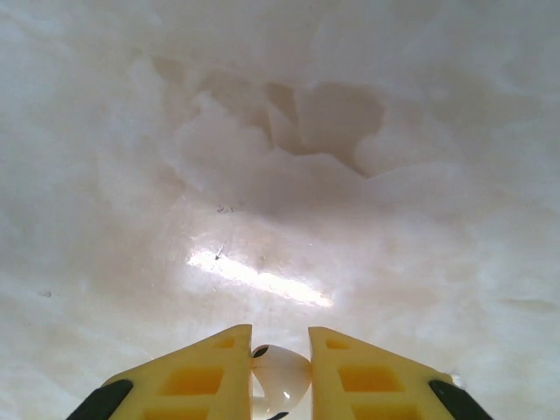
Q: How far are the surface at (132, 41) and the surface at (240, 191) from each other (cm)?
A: Close to 5.8 centimeters.
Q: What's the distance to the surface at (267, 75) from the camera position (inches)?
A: Roughly 4.3 inches.
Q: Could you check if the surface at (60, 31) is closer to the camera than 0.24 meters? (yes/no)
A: Yes
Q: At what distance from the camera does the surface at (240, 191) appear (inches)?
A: Depth: 4.8 inches.
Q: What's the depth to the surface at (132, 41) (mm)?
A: Maybe 106 millimeters.
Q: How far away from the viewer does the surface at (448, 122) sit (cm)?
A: Depth: 11.4 centimeters.
